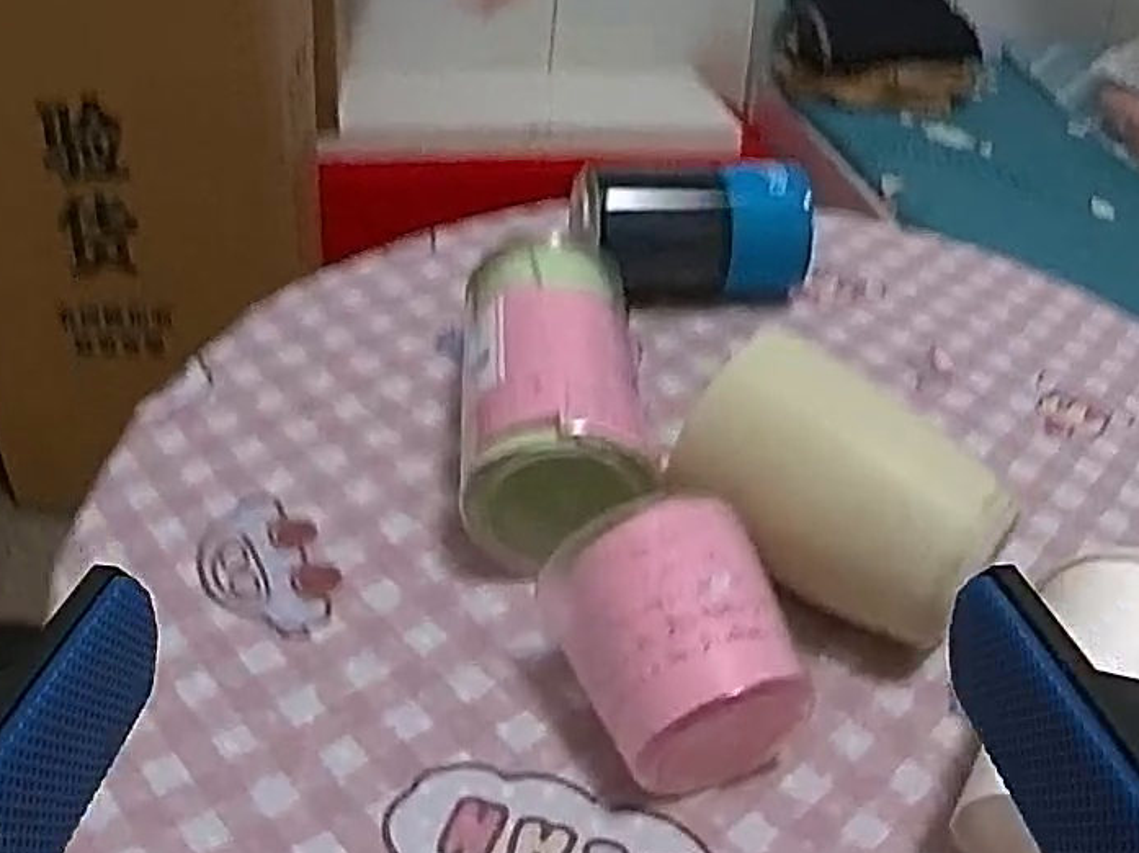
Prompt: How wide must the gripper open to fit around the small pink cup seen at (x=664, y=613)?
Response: 5.8 centimetres.

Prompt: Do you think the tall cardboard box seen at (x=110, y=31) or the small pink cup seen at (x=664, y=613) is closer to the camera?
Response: The small pink cup.

